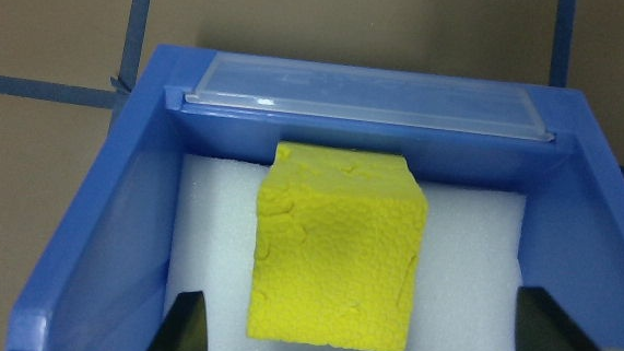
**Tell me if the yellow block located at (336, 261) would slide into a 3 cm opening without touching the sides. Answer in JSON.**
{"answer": false}

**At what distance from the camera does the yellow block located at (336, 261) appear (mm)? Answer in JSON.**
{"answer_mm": 178}

